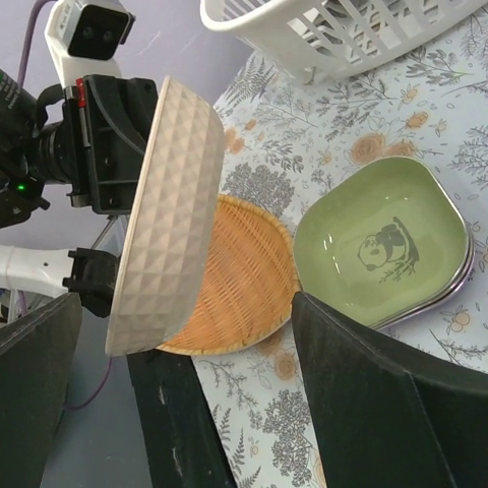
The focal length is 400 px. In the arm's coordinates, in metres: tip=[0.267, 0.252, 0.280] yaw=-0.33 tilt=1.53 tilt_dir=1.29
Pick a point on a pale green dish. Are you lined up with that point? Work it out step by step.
Pale green dish: at (382, 244)
Where the gripper would land if lowered straight down: (452, 418)
Offset right in the image ≈ 0.000 m
Offset up in the image ≈ 0.149 m
Image right, in the arm's axes = (cos(yaw), sin(yaw)) = (cos(-0.33), sin(-0.33)) = (0.946, -0.324)
Image up, in the arm's axes = (-sin(yaw), cos(yaw)) = (0.324, 0.946)
Move = offset right × image right + offset up × image up = 0.000 × (0.946, -0.324) + 0.149 × (0.324, 0.946) = (0.048, 0.141) m
Goal = tip + move = (0.267, 0.252) + (0.048, 0.141) = (0.315, 0.393) m
Distance to move = √(0.048² + 0.141²) = 0.149 m
Lined up (within 0.02 m)? 0.149 ≥ 0.02, so no
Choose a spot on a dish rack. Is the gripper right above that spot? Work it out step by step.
Dish rack: at (337, 38)
Where the gripper would land if lowered straight down: (452, 418)
Offset right in the image ≈ 0.046 m (measured parallel to the ground, though from here the point appears left of the landing spot)
Offset up in the image ≈ 0.380 m
Image right, in the arm's axes = (cos(yaw), sin(yaw)) = (cos(-0.33), sin(-0.33)) = (0.946, -0.324)
Image up, in the arm's axes = (-sin(yaw), cos(yaw)) = (0.324, 0.946)
Move = offset right × image right + offset up × image up = 0.046 × (0.946, -0.324) + 0.380 × (0.324, 0.946) = (0.167, 0.345) m
Goal = tip + move = (0.267, 0.252) + (0.167, 0.345) = (0.434, 0.597) m
Distance to move = √(0.167² + 0.345²) = 0.383 m
Lined up (within 0.02 m)? 0.383 ≥ 0.02, so no
